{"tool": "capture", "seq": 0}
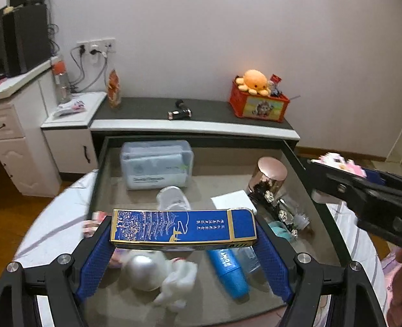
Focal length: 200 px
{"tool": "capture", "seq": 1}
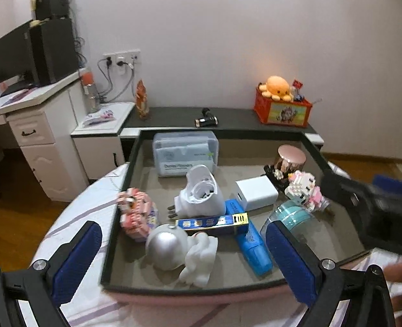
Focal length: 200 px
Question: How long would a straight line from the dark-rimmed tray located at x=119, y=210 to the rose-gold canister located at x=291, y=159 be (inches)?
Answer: 8.9

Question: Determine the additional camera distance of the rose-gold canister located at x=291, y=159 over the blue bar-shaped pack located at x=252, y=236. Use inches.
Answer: 2.1

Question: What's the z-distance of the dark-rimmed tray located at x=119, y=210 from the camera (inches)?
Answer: 7.1

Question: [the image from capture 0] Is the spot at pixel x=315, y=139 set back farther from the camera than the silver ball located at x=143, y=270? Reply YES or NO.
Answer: YES

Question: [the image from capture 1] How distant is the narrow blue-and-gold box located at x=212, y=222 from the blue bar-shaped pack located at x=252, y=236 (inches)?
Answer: 1.9

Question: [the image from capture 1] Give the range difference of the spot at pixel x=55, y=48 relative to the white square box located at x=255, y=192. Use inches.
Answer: 18.3

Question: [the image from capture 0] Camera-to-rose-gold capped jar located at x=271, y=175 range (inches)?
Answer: 9.8

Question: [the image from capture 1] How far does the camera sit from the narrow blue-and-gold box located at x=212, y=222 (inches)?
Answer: 8.0

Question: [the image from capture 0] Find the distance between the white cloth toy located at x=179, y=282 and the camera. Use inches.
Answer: 5.5

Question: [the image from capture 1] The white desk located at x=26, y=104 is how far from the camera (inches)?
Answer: 24.9

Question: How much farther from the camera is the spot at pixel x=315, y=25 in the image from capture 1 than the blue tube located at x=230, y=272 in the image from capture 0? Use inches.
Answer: 29.0

